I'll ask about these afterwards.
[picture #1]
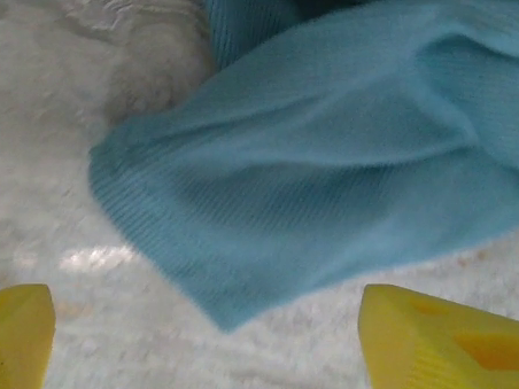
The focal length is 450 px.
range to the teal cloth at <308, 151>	0.119 metres
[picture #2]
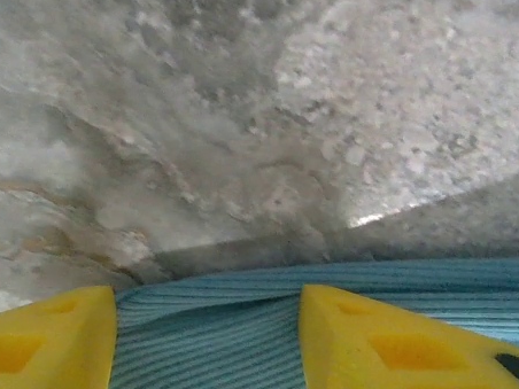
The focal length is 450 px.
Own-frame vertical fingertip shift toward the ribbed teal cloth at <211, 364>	Down
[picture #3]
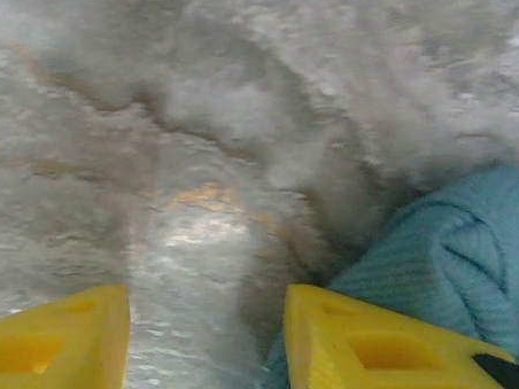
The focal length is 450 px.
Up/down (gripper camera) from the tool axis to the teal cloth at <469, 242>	Up
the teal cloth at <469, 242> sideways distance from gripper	Right by 0.048 metres
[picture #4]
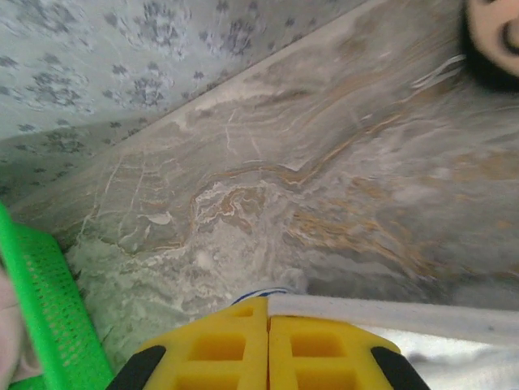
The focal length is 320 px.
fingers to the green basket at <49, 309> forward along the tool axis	0.138 metres
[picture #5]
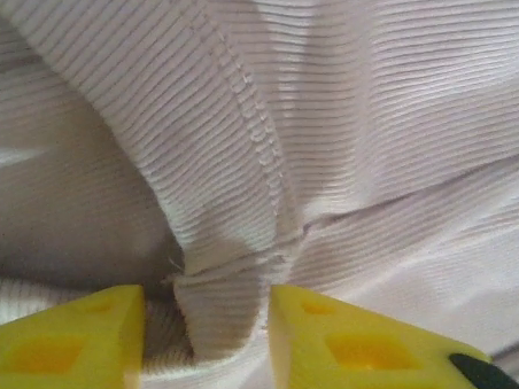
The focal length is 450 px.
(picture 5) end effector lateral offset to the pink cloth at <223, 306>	Right by 0.004 metres
